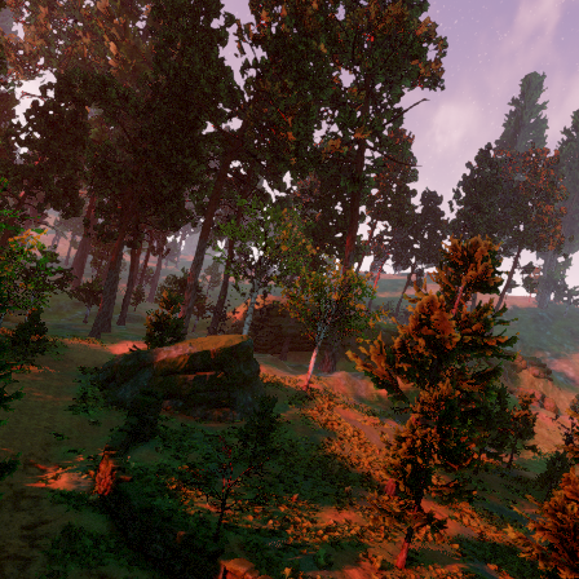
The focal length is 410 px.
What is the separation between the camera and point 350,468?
2175cm

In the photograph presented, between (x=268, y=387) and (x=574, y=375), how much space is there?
199 feet

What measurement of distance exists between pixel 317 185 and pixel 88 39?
39499 mm

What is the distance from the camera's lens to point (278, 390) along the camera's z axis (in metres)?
29.5

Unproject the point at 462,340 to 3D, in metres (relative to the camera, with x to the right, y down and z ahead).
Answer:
(8.06, 2.41, 18.41)

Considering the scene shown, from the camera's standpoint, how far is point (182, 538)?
33.2 ft

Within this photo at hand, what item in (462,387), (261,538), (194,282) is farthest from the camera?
(194,282)

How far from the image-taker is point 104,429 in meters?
20.5

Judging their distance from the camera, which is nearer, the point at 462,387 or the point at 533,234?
the point at 462,387

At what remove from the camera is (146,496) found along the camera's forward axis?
13.9m

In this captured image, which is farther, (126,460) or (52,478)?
(126,460)

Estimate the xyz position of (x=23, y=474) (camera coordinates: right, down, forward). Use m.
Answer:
(-8.96, 6.38, 14.47)

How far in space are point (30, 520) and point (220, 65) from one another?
4396 cm

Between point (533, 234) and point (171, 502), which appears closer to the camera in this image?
point (171, 502)

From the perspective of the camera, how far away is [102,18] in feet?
228

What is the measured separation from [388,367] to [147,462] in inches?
447

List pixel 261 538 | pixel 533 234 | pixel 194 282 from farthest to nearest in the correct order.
pixel 533 234
pixel 194 282
pixel 261 538

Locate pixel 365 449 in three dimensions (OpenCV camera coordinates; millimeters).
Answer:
(4834, 10127, 25005)

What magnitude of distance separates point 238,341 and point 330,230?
3226 centimetres

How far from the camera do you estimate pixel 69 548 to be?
10.4m

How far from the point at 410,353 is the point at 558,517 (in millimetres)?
11445

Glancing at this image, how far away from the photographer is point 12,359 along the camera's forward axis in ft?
86.8

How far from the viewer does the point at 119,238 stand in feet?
127
